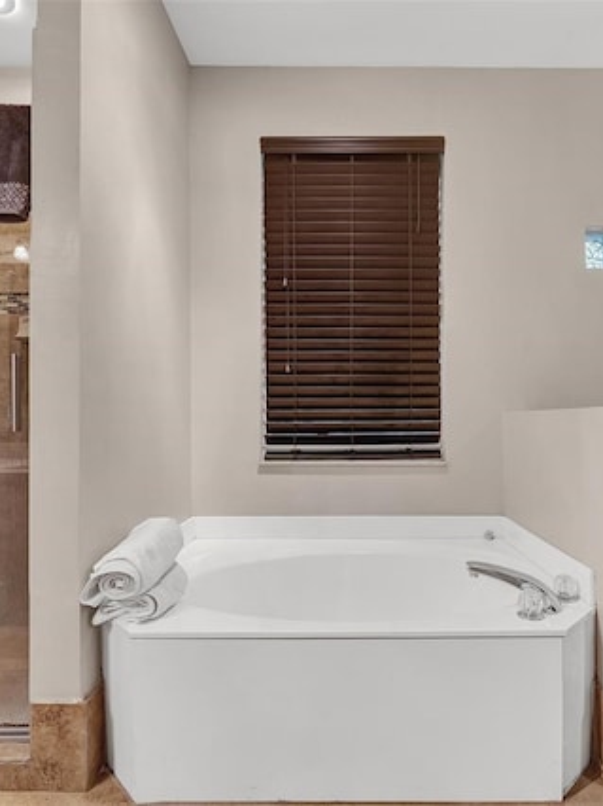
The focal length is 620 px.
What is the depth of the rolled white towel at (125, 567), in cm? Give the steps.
Edge pixels: (87, 606), (178, 521)
Actual size: about 33.9 cm
Apparent size = sqrt((178 - 87)^2 + (606 - 521)^2) = 125 px
Distance from the camera = focal length * actual size / apparent size = 620 * 33.9 / 125 = 168.1 cm
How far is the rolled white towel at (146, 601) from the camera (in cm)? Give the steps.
Edge pixels: (91, 624), (187, 581)
Actual size: about 28.6 cm
Apparent size = sqrt((187 - 91)^2 + (624 - 581)^2) = 105 px
Distance from the camera = focal length * actual size / apparent size = 620 * 28.6 / 105 = 168.9 cm
